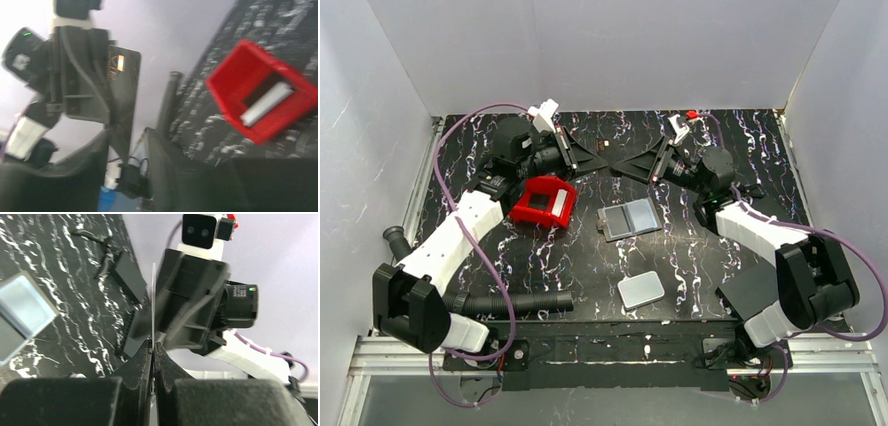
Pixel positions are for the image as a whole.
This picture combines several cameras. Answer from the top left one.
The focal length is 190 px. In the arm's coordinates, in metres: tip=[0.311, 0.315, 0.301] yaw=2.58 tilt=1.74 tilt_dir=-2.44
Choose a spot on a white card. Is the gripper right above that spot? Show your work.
White card: at (266, 103)
Spot straight below the gripper: (128, 132)
Gap right in the picture ~ 0.059 m
Gap up in the picture ~ 0.146 m
Picture right, in the arm's axes = (cos(yaw), sin(yaw)) = (cos(2.58), sin(2.58)) = (-0.846, 0.533)
Picture up, in the arm's axes = (-sin(yaw), cos(yaw)) = (-0.533, -0.846)
Move = gap right * picture right + gap up * picture up = 0.059 * (-0.846, 0.533) + 0.146 * (-0.533, -0.846) = (-0.128, -0.092) m
Target = tip + move = (0.311, 0.315) + (-0.128, -0.092) = (0.183, 0.223) m
Distance to move = sqrt((-0.128)**2 + (-0.092)**2) = 0.158 m
Lined up (within 0.02 m)? 0.158 >= 0.02, so no
